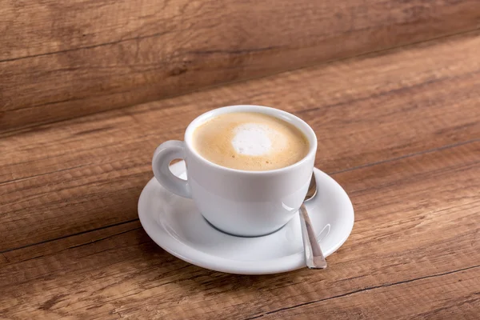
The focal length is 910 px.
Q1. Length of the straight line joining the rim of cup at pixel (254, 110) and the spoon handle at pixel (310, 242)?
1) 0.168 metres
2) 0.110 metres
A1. 2)

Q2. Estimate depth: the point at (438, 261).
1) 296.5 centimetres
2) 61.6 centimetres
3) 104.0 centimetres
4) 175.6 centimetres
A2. 2)

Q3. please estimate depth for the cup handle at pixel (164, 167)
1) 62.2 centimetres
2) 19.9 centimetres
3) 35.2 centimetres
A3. 1)

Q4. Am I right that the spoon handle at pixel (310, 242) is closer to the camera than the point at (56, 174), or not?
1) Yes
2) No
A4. 1)

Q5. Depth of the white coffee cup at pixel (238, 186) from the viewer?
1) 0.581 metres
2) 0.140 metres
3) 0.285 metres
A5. 1)

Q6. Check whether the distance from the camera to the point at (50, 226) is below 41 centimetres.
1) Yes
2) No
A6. 2)

